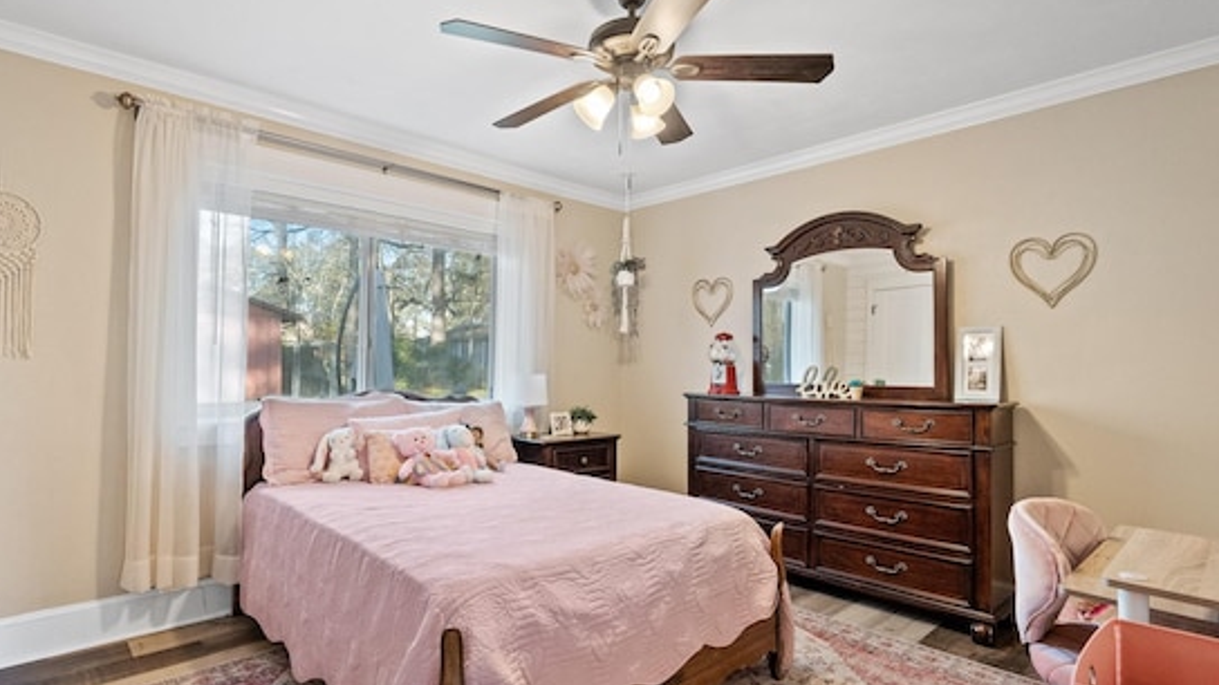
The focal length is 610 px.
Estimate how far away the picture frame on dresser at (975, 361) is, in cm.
315.0
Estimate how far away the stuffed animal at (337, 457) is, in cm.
294.7
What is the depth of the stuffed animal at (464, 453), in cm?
312.7
